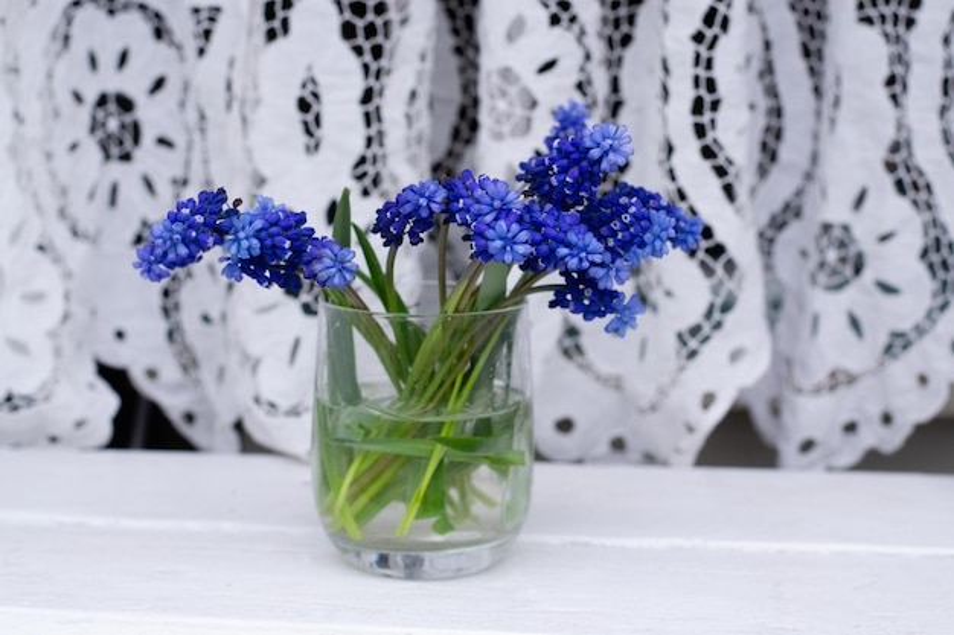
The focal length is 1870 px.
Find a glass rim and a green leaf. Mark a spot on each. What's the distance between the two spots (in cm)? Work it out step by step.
Glass rim: pixel (424, 312), depth ≈ 68.8 cm
Green leaf: pixel (428, 448), depth ≈ 63.7 cm
Offset across the image ≈ 4.6 cm
Depth offset = 68.8 - 63.7 = 5.1 cm
Total distance = sqrt(offset across the image^2 + depth offset^2) = sqrt(4.6^2 + 5.1^2) = 6.9 cm
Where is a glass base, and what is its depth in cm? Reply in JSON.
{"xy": [424, 559], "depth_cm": 65.7}
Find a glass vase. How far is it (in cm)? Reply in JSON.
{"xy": [422, 436], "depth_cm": 64.3}
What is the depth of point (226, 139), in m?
0.764
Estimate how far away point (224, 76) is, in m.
0.749
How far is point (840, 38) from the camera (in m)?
0.742
